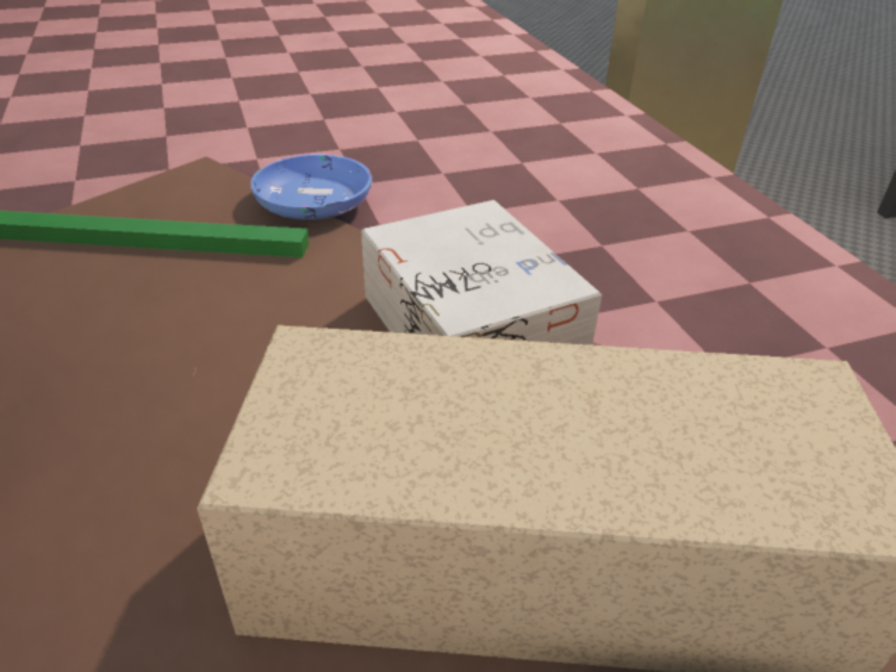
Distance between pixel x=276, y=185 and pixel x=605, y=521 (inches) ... 10.8 inches
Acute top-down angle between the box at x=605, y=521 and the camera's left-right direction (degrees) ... 4 deg
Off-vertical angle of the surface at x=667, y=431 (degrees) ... 90 deg
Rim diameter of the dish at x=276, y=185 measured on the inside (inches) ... 2.2 inches
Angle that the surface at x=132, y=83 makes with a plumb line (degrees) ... 90 deg
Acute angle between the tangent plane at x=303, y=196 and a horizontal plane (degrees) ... 0 deg
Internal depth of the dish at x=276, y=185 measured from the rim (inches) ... 0.4 inches
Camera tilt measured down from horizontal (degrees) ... 38 deg
